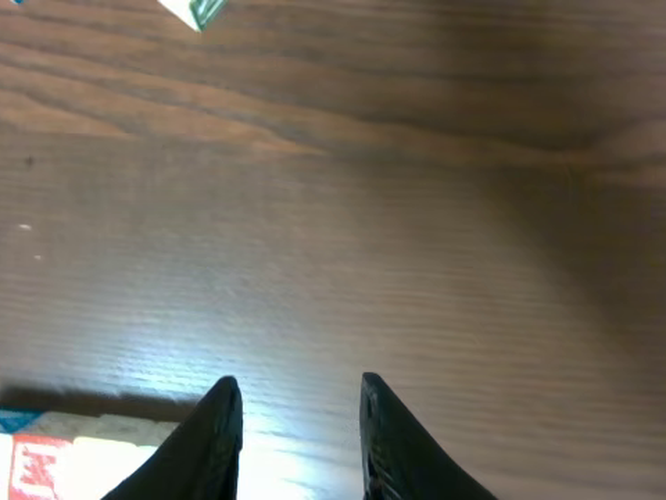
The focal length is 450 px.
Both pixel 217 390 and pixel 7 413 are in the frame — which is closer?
pixel 217 390

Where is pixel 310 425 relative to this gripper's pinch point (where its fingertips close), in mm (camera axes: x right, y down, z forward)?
(-4, 60, 148)

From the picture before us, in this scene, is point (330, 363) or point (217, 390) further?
point (330, 363)

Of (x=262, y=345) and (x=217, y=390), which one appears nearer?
(x=217, y=390)

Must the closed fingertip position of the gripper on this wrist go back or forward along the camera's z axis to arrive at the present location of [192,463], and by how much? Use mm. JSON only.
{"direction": "back", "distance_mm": 36}

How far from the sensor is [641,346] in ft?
0.845

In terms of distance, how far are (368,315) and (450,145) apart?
0.102 meters

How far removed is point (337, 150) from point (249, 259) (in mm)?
75

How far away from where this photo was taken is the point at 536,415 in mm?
252

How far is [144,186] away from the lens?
234mm

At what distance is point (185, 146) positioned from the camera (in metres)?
0.236

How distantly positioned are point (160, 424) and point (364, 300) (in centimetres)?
12.8

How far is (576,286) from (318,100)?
17.2 cm

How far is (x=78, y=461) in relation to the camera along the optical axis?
0.663 feet

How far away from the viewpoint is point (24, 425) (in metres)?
0.210

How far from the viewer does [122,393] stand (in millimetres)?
233

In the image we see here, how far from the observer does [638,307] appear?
10.14 inches

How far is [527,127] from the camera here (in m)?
0.253

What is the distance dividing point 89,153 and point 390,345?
19.3 centimetres

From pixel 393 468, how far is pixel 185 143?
0.690ft

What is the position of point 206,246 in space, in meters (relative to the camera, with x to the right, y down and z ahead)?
(-0.068, -0.002, 0.238)

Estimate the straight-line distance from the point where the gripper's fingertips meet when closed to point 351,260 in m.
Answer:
0.154

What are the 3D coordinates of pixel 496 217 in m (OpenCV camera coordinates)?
(0.087, -0.018, 0.251)

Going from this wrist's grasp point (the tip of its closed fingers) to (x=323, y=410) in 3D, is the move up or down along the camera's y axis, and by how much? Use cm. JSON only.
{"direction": "down", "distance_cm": 5.2}

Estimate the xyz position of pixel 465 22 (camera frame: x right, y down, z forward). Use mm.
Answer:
(72, -123, 250)
